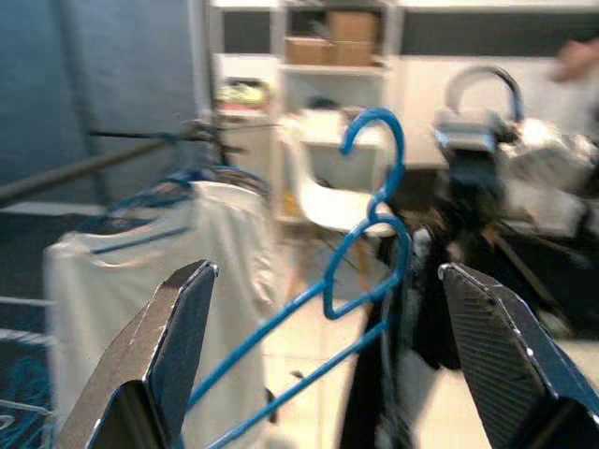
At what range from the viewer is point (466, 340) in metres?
0.096

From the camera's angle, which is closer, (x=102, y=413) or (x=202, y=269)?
(x=102, y=413)

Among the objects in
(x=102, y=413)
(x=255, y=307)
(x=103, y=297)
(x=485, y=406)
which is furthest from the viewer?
(x=255, y=307)

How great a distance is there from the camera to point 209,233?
626mm

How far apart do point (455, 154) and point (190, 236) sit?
41.6 centimetres

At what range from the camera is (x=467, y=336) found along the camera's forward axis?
95 mm

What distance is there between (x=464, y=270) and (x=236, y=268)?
0.592 metres

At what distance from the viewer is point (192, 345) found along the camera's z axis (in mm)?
89

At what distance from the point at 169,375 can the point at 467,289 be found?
0.240 feet

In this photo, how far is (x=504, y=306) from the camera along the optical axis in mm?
84

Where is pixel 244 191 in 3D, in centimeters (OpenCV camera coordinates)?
(-9.7, -5.7, 65.9)

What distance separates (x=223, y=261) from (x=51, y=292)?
0.840ft

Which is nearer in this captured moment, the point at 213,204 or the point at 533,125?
the point at 533,125

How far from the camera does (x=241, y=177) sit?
2.502 feet

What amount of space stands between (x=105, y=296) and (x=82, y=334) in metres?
0.052

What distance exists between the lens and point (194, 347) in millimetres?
91

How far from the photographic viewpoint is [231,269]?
671 millimetres

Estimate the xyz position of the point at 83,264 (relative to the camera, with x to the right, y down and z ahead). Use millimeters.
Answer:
(-275, 50, 484)

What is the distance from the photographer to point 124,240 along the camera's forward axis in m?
0.526

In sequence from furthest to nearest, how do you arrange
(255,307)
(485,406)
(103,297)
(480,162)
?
(255,307)
(103,297)
(480,162)
(485,406)

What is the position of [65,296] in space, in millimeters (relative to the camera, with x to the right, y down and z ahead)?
(-289, 88, 469)

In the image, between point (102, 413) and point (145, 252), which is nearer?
point (102, 413)
